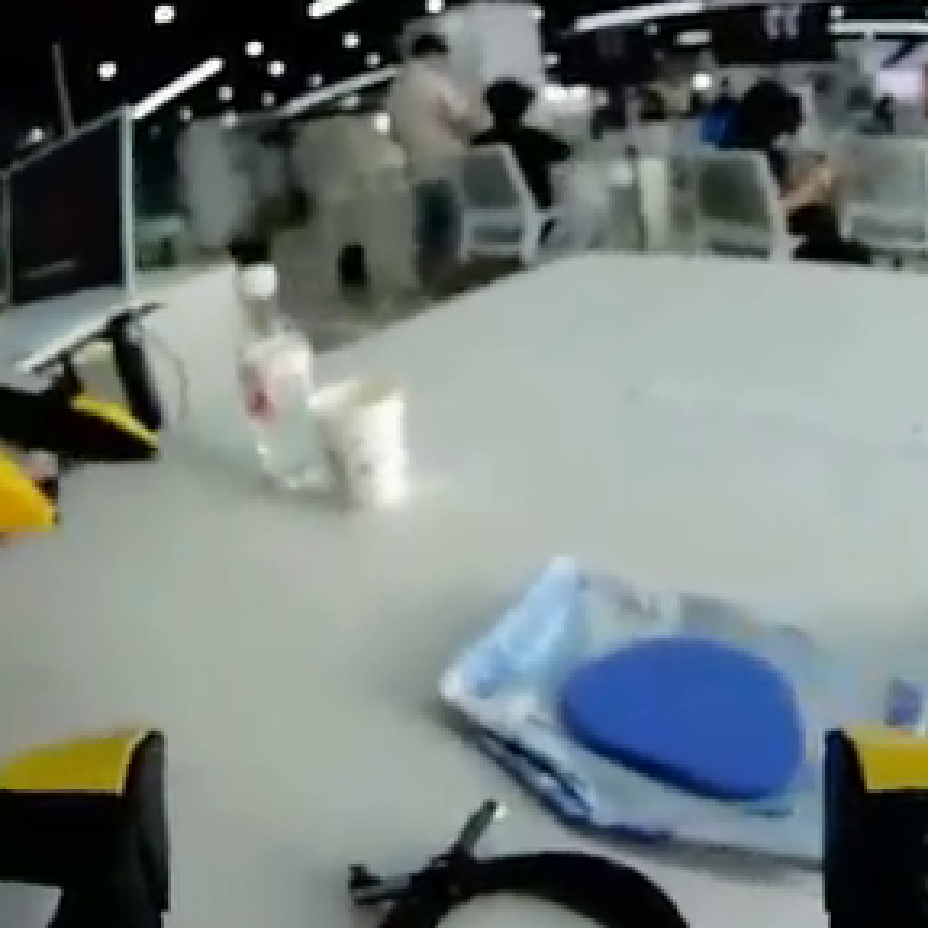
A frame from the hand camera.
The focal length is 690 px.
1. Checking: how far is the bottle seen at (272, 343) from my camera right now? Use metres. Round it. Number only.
0.51
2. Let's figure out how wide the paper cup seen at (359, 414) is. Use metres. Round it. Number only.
0.06
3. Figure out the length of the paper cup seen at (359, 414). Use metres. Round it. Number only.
0.10
